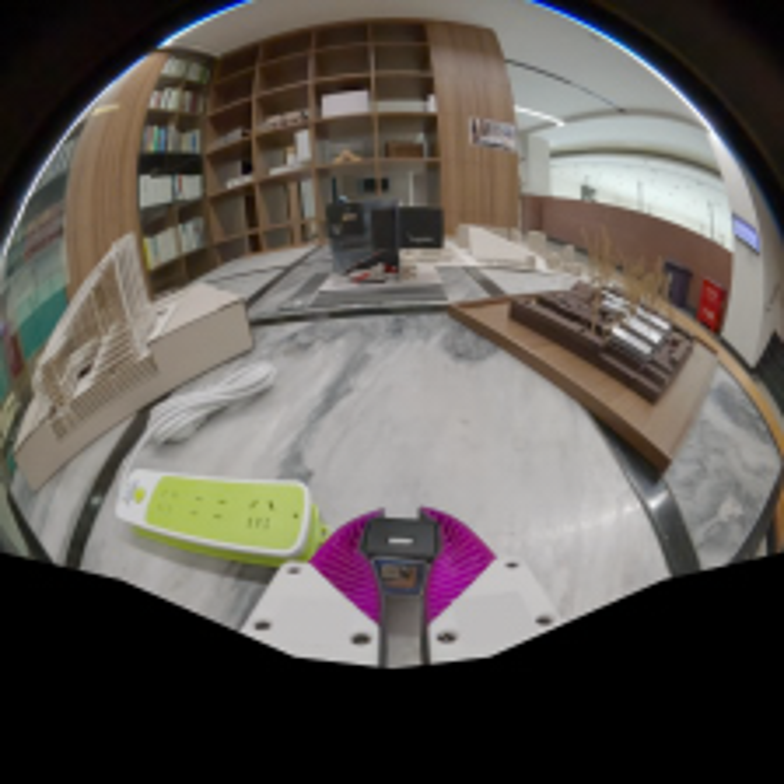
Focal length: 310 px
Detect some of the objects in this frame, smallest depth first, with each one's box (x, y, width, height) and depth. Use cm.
1. green power strip: [116, 469, 213, 98], 17.7 cm
2. white coiled cable: [119, 364, 157, 126], 27.8 cm
3. brown architectural model: [511, 284, 182, 118], 37.8 cm

